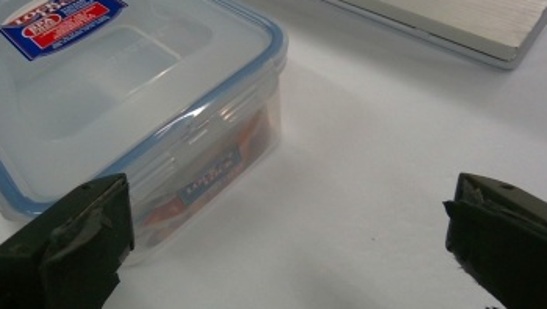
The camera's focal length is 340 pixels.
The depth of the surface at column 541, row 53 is 223 millimeters.
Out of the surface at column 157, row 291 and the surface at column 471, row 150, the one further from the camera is the surface at column 471, row 150.
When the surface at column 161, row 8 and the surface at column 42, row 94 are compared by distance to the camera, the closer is the surface at column 42, row 94.
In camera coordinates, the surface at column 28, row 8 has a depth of 170 millimeters.
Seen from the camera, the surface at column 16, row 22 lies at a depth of 165 millimeters.
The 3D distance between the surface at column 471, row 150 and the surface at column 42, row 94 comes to 210 millimeters.
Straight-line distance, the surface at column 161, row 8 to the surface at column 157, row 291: 135 millimeters.
